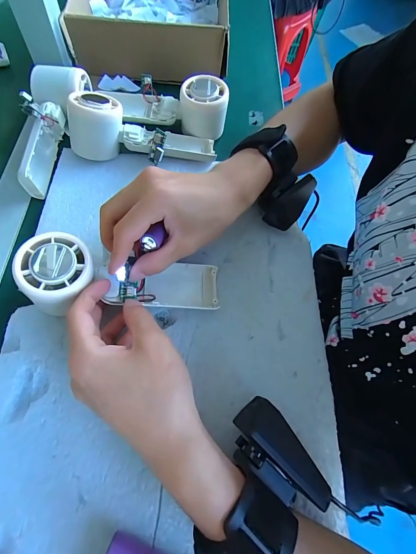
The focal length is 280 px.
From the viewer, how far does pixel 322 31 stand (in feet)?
4.077

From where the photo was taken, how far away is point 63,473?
0.670 feet

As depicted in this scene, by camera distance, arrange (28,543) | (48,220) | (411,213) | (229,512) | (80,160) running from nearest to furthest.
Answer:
1. (229,512)
2. (28,543)
3. (411,213)
4. (48,220)
5. (80,160)

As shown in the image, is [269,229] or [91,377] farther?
[269,229]

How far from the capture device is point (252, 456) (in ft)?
0.640

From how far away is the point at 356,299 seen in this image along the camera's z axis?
0.286 metres

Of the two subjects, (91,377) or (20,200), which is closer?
(91,377)

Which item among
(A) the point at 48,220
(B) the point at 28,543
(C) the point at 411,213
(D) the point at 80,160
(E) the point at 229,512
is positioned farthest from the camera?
(D) the point at 80,160

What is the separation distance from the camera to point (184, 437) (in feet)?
0.543

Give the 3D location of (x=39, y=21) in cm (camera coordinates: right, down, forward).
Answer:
(-19.6, -29.9, 29.8)

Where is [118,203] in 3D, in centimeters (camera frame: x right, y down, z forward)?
(-7.1, -5.8, 21.3)

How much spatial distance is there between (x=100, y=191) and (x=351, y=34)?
8.701 ft

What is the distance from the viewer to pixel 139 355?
0.595 ft

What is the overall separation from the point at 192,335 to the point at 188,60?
354 mm

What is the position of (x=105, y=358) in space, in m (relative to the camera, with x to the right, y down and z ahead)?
(-0.065, 0.051, 0.175)

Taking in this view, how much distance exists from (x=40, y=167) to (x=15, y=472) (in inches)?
11.52

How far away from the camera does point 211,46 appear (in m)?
0.340

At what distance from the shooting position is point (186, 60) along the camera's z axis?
1.166ft

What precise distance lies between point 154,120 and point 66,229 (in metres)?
0.173

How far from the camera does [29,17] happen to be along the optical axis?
0.966ft

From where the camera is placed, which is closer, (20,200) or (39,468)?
(39,468)

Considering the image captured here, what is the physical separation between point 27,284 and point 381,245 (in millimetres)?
287

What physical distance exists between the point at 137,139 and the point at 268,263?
196 mm
